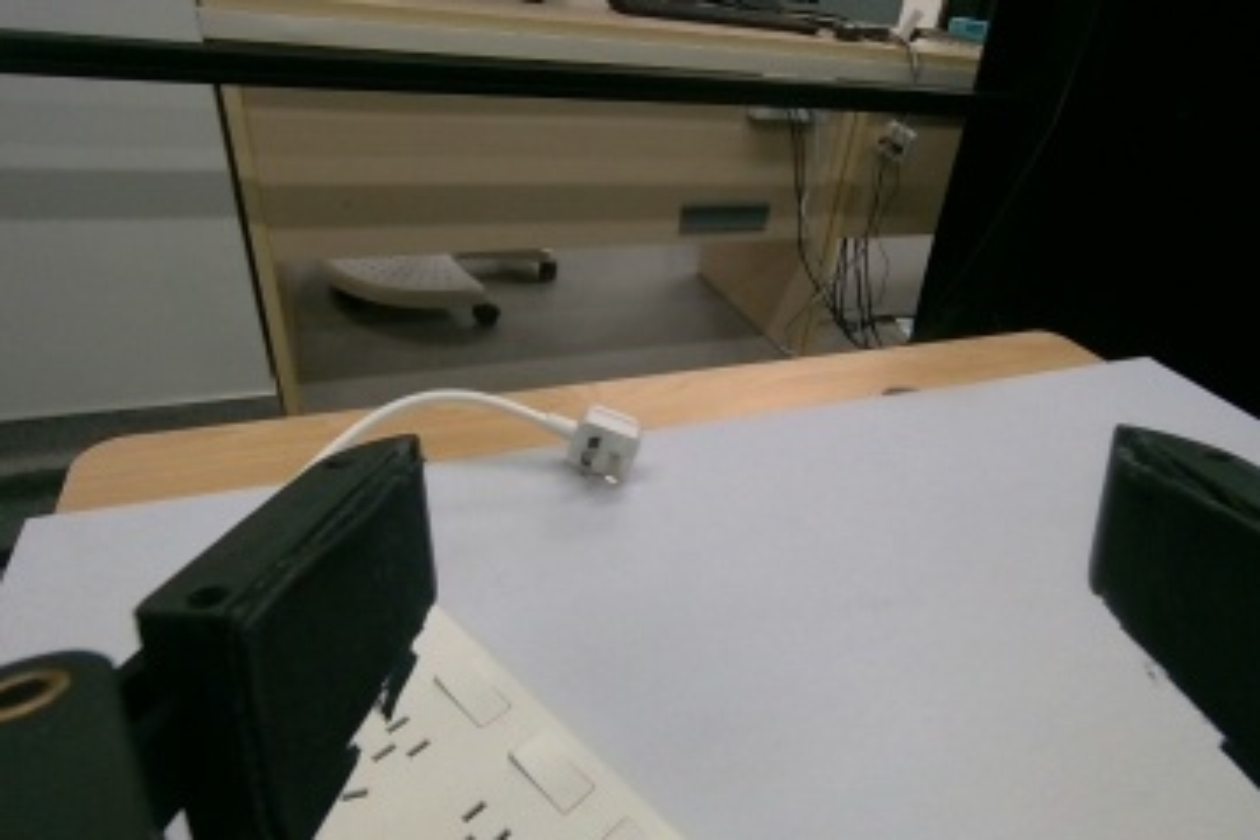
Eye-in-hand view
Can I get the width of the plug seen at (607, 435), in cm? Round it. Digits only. 3
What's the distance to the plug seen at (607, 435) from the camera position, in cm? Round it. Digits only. 41
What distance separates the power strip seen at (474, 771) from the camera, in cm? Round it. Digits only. 25
